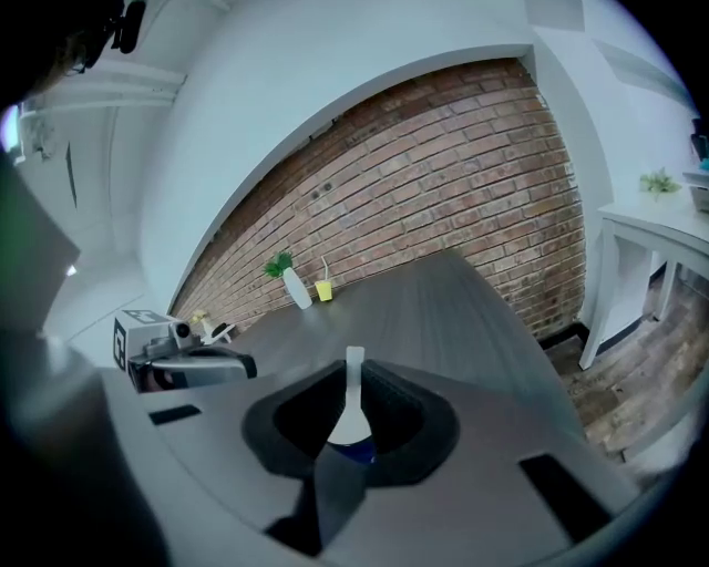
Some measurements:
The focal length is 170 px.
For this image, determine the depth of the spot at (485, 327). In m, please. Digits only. 0.221
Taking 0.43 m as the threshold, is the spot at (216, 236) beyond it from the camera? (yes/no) yes
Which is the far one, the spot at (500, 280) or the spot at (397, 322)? spot at (500, 280)
